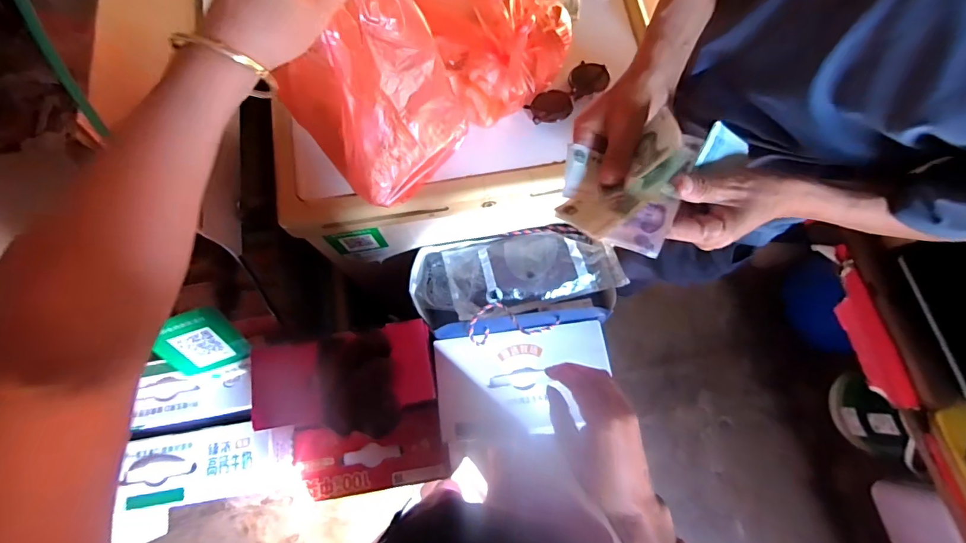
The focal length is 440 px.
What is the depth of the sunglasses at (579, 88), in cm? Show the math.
Endpoints: (532, 120), (605, 66)
Physical size ≈ 12.6 cm
Apparent size = √((605 − 532)² + (120 − 66)²) = 91 px
Depth = focal length × physical size / apparent size = 440 × 12.6 / 91 = 60.9 cm
